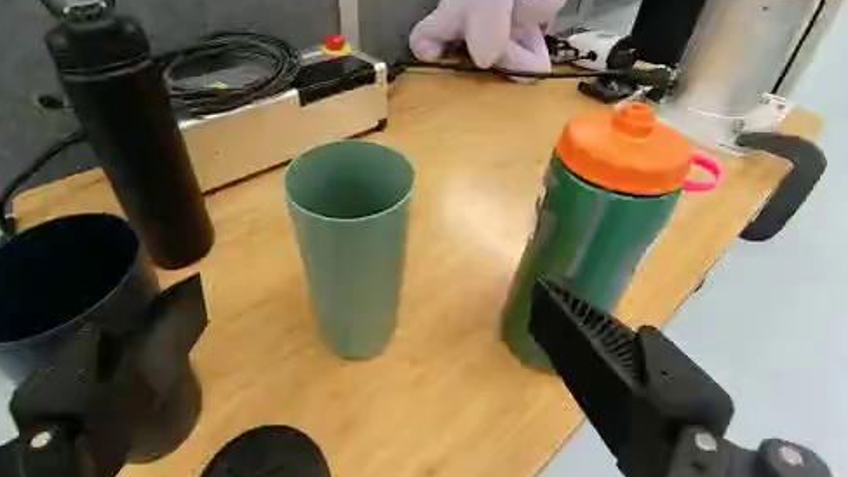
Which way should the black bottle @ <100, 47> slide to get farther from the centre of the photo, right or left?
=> left
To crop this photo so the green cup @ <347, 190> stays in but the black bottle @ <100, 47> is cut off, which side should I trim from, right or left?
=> left
